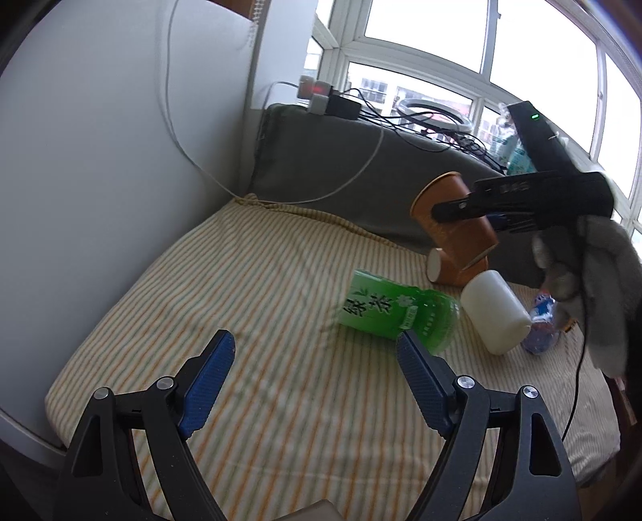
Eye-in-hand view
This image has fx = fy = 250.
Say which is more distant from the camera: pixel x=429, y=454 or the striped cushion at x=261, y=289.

the striped cushion at x=261, y=289

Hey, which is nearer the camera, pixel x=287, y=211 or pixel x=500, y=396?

pixel x=500, y=396

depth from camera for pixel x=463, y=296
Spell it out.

twenty-nine centimetres

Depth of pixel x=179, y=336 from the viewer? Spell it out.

twenty centimetres

